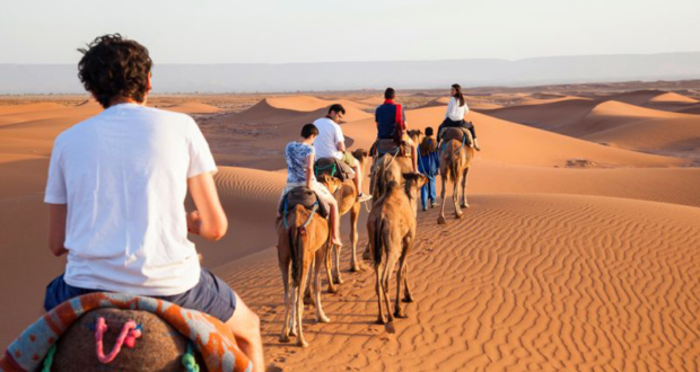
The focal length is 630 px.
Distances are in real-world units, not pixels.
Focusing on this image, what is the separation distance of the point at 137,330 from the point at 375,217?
570 cm

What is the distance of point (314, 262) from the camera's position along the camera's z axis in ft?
26.6

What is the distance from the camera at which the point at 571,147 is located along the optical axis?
37844 millimetres

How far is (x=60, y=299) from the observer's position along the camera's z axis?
2.70 meters

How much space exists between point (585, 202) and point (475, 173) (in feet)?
35.6

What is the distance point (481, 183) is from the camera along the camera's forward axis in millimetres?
25188

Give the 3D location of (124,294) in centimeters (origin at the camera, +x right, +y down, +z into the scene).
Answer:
(-91, 44, 254)

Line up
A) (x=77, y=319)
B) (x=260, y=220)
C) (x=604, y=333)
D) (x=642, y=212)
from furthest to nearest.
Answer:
(x=260, y=220), (x=642, y=212), (x=604, y=333), (x=77, y=319)

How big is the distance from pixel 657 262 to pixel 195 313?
1067 cm

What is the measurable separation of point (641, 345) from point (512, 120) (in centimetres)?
5741

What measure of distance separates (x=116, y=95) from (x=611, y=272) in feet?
32.3

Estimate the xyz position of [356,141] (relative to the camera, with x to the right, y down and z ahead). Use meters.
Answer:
(0.32, -2.33, 32.88)

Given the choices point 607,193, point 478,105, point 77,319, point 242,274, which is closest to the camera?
point 77,319

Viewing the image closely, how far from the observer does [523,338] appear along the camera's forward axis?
8.22 metres

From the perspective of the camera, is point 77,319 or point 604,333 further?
point 604,333

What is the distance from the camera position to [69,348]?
2490 millimetres

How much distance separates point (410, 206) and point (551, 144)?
32.3m

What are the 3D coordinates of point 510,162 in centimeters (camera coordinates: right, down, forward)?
(888, -128, 3475)

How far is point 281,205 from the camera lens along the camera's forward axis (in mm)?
7594

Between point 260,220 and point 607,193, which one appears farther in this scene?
point 607,193

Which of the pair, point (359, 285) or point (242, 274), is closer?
point (359, 285)

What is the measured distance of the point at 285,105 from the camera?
71688 mm

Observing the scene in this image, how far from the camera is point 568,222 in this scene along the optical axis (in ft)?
44.4
